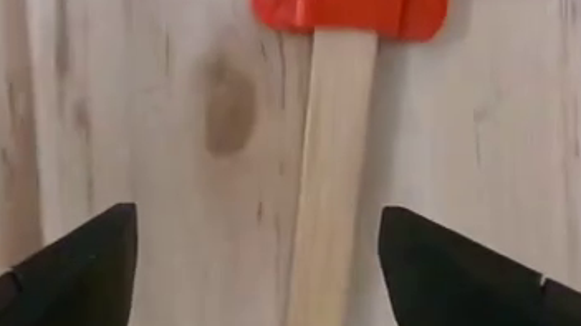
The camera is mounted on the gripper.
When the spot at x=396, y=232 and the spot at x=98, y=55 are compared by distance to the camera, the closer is the spot at x=396, y=232.
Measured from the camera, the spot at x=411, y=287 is 0.097 m away.
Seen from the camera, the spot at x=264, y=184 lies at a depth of 0.180 m.
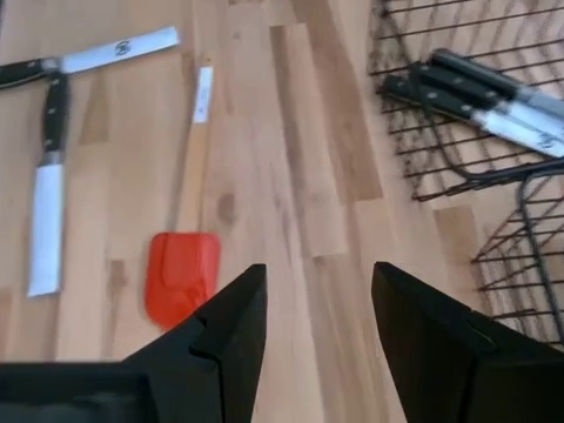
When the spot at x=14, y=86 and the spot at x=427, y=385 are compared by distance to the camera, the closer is the spot at x=427, y=385.
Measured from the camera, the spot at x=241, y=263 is 0.351 m away.
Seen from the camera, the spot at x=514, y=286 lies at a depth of 0.337 m.
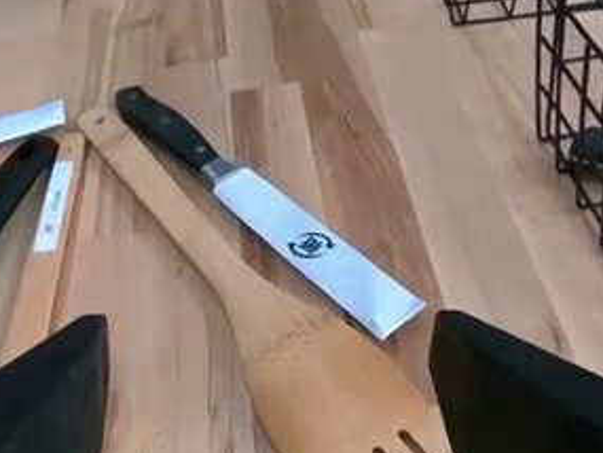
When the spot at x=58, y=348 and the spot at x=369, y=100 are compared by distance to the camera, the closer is the spot at x=58, y=348.
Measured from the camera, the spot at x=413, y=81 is 0.425 m away.
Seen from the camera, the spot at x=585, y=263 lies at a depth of 0.322 m.
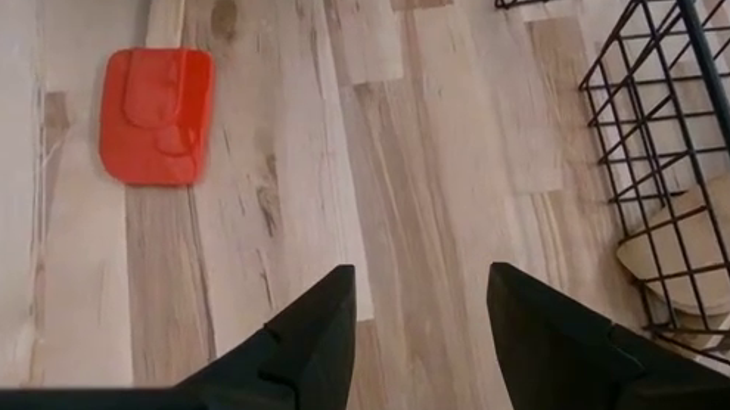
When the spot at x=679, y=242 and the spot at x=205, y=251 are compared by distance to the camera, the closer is the spot at x=679, y=242.
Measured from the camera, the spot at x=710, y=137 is 0.299 m away.
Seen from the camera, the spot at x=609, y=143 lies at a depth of 0.296 m.
